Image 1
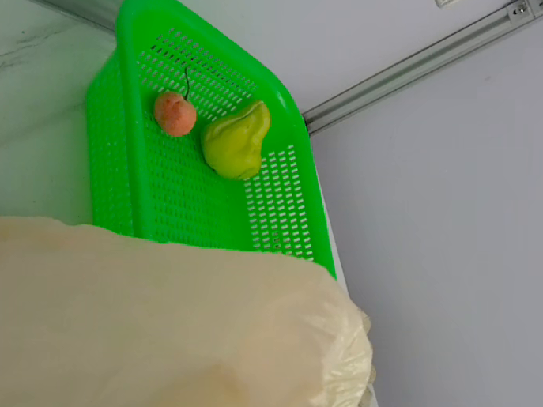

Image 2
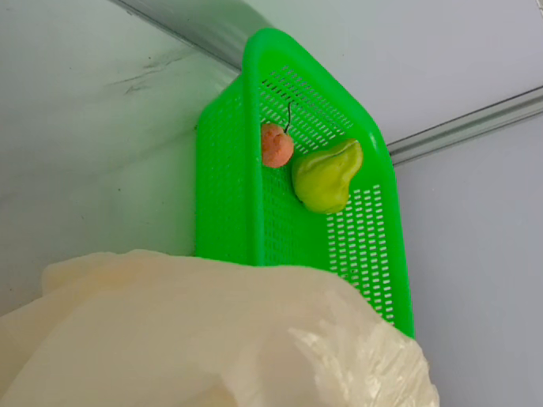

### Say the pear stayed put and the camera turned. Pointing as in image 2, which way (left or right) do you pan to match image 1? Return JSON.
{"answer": "right"}

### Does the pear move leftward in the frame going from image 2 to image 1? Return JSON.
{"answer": "yes"}

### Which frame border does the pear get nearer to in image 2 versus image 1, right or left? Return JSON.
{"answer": "right"}

